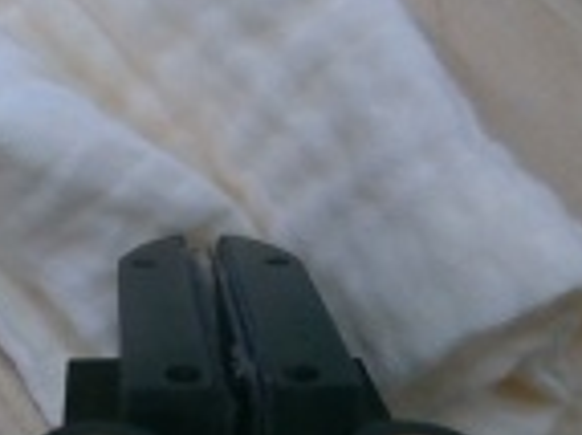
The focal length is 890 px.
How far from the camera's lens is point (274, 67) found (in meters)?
0.121

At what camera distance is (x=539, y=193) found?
10.4cm

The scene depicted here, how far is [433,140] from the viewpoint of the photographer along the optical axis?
108mm

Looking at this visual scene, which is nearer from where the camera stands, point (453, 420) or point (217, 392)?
point (217, 392)

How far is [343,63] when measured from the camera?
0.118 m

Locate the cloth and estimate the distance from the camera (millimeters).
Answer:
(79,18), 131 millimeters

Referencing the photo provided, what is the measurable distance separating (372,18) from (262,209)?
2.9cm

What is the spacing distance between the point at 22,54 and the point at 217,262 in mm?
49

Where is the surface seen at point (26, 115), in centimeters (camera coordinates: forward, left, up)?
(11.0, 3.4, 1.3)

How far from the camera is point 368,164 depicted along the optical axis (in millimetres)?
110

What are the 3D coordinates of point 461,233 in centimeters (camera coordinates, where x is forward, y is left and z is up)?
(10.2, -1.8, -0.2)

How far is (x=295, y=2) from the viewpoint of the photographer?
0.125 meters

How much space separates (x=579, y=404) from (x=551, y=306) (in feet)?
0.034

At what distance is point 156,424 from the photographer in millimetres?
75

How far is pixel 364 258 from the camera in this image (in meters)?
0.104

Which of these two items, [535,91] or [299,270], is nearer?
[299,270]

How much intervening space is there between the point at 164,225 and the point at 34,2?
0.050 metres

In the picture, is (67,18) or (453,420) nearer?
(453,420)
